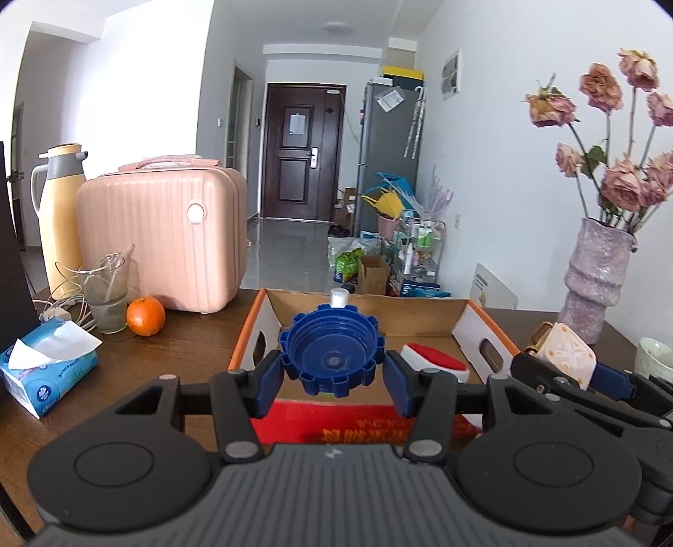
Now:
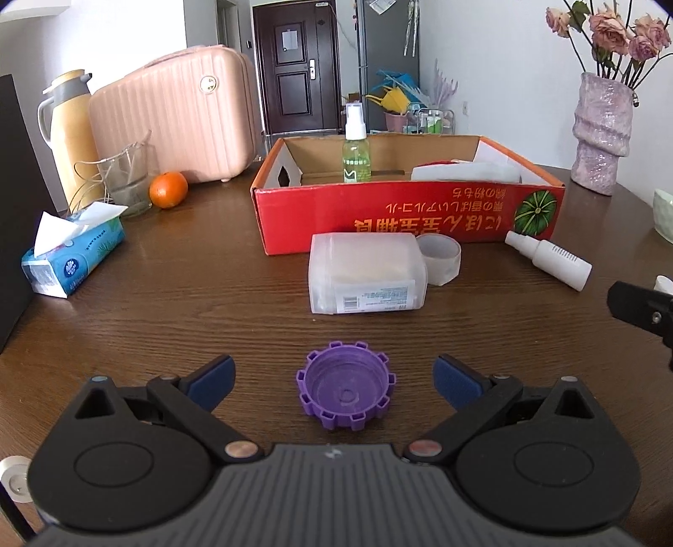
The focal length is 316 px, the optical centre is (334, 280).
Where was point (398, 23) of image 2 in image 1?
[402, 123]
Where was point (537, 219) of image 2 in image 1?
hidden
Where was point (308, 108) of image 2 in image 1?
[304, 196]
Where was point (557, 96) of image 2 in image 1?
[551, 222]
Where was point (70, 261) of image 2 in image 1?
[43, 387]
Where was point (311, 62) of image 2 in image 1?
[314, 150]
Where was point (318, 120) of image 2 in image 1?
[312, 209]
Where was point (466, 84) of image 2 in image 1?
[461, 196]
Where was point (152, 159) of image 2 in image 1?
[133, 274]
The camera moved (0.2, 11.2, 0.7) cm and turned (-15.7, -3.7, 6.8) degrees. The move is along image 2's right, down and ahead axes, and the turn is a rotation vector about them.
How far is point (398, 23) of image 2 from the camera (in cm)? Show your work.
In image 1: (402, 123)
Lens distortion: too large to triangulate
Depth by eye ≈ 210.7 cm
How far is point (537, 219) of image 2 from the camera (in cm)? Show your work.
In image 1: hidden, so can't triangulate
Depth by eye ≈ 28.7 cm
